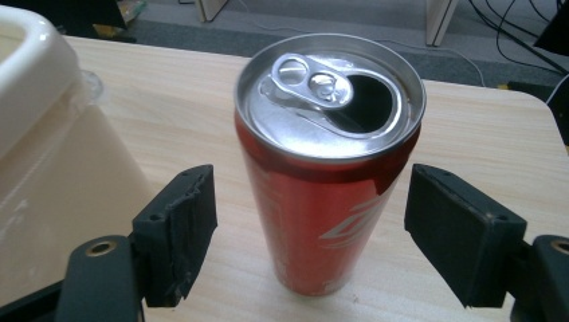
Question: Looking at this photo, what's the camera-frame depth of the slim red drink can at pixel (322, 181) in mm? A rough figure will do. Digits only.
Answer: 76

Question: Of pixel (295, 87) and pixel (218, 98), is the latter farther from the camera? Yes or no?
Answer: yes

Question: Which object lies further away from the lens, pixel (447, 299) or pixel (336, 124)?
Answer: pixel (447, 299)

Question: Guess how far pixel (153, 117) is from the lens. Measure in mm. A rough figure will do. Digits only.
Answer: 289

